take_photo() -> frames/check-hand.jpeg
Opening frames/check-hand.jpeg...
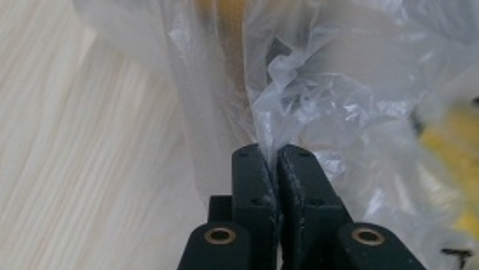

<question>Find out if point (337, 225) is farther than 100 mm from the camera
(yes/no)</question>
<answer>no</answer>
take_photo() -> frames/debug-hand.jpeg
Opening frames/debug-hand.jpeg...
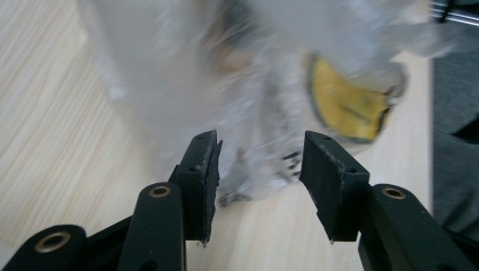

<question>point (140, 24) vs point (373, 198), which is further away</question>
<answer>point (140, 24)</answer>
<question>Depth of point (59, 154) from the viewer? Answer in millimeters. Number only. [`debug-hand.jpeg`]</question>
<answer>216</answer>
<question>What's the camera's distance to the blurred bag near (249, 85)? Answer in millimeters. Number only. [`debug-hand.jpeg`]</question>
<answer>235</answer>
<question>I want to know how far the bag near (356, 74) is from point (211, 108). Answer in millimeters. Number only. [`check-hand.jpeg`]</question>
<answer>65</answer>
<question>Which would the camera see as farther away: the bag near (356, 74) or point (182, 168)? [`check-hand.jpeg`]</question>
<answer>point (182, 168)</answer>
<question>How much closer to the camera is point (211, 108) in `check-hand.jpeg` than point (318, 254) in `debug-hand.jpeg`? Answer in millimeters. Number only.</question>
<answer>29</answer>
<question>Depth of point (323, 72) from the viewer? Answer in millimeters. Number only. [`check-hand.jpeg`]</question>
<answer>165</answer>
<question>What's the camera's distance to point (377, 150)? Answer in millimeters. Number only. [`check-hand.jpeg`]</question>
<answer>167</answer>
